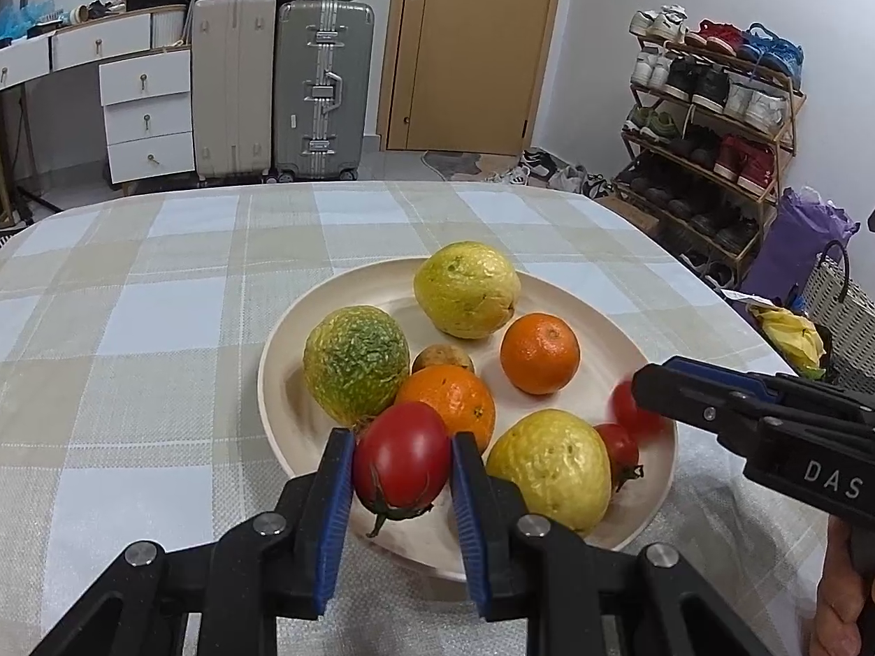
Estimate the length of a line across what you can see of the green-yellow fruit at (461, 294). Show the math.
Physical size ≈ 5.1 cm
Edges: (430, 319), (508, 259)
Apparent size = sqrt((508 - 430)^2 + (319 - 259)^2) = 98 px
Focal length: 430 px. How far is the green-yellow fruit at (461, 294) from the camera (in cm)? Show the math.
Depth = focal length * physical size / apparent size = 430 * 5.1 / 98 = 22.4 cm
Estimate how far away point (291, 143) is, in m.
1.437
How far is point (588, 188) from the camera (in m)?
1.706
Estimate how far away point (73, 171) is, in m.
1.474
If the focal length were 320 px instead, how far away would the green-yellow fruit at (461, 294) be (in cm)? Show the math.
Depth = focal length * physical size / apparent size = 320 * 5.1 / 98 = 16.7 cm
